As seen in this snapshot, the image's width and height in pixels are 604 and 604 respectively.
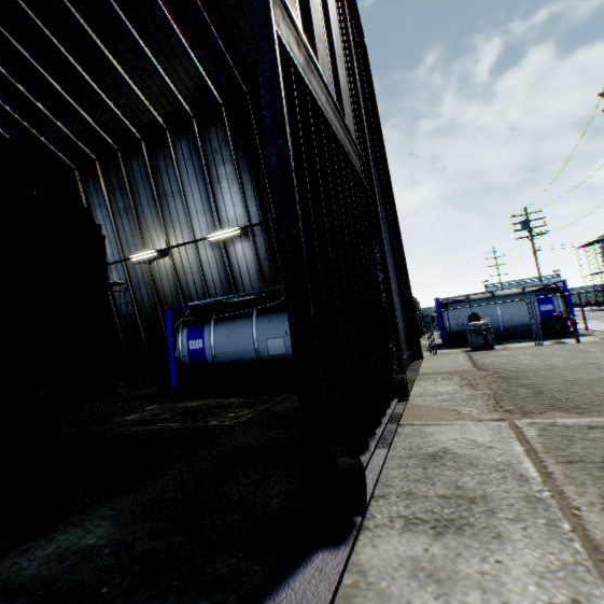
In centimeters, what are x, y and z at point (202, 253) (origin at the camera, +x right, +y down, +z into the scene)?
(-445, -219, 1513)

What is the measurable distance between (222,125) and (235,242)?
15.5ft

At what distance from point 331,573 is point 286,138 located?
3.22m

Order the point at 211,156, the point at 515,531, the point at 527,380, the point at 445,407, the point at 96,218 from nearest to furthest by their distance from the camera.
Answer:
the point at 515,531
the point at 445,407
the point at 527,380
the point at 211,156
the point at 96,218

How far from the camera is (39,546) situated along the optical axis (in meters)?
3.02

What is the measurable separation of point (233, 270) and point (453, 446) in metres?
12.1

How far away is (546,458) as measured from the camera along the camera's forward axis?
356 centimetres

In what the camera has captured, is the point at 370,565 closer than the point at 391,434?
Yes

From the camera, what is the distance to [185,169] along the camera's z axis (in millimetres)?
14582

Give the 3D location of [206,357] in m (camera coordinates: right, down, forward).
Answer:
(-3.21, 1.83, 11.41)

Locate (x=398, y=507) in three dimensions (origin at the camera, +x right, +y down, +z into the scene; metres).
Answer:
(0.80, 1.71, 2.97)

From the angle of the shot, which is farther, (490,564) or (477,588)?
(490,564)

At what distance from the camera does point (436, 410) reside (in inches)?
225

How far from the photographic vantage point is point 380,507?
3.00m

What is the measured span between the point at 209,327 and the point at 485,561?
10140 millimetres

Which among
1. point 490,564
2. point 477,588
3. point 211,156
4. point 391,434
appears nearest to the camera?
point 477,588

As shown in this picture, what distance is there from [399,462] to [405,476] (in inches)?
13.9

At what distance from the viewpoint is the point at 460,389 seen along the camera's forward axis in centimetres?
706

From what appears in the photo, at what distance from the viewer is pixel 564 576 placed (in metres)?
2.05

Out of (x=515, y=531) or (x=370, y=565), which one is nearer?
(x=370, y=565)

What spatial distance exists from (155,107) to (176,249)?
231 inches

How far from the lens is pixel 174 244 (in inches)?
612

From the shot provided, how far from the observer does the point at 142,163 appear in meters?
15.2
